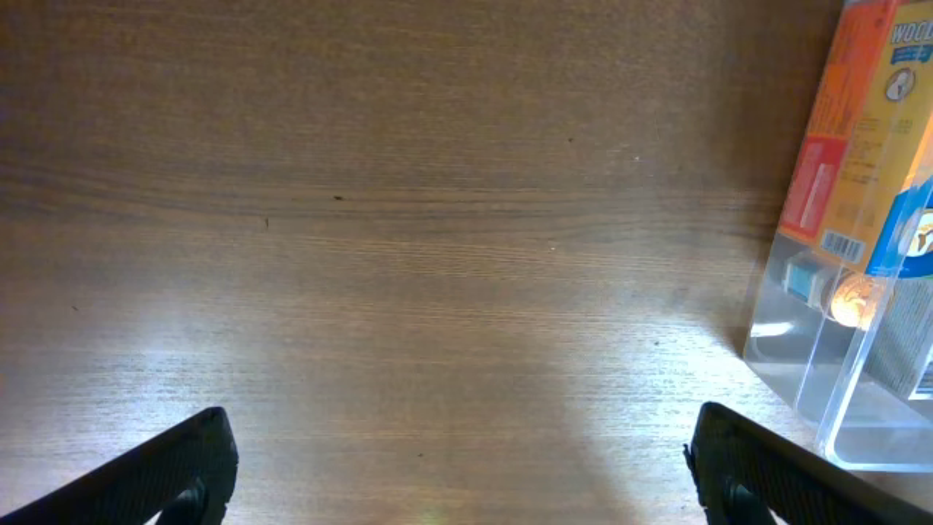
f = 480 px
the box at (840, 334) left-right relation to gripper	Right.
camera depth of the box	11.2 inches.
